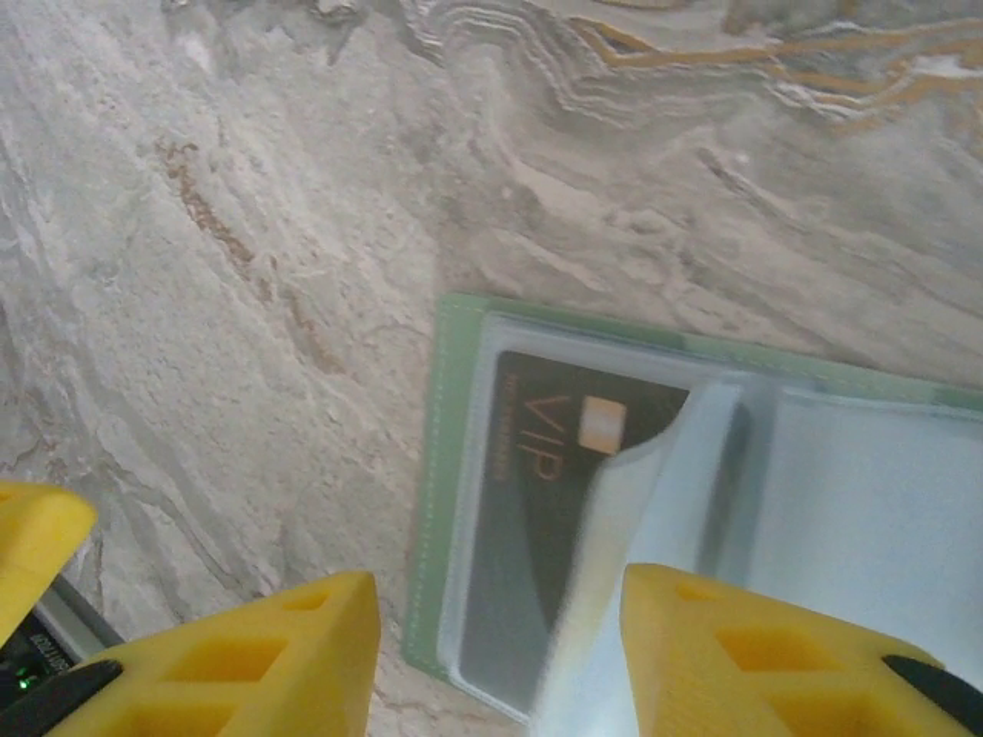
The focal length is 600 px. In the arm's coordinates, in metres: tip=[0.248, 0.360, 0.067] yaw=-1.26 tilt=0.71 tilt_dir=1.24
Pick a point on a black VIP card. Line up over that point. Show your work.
Black VIP card: pixel (564, 418)
Where the gripper would land: (603, 531)
Offset right in the image ≈ -0.008 m
Offset up in the image ≈ 0.024 m
Image right, in the arm's axes = (cos(yaw), sin(yaw)) = (cos(-1.26), sin(-1.26)) = (0.306, -0.952)
Image up, in the arm's axes = (-sin(yaw), cos(yaw)) = (0.952, 0.306)
Move = offset right * image right + offset up * image up = -0.008 * (0.306, -0.952) + 0.024 * (0.952, 0.306) = (0.020, 0.015) m
Target = tip + move = (0.248, 0.360) + (0.020, 0.015) = (0.268, 0.375) m
Distance to move = sqrt(0.020^2 + 0.015^2) = 0.025 m
Lined up before moving (within 0.02 m)? 0.025 >= 0.02, so no
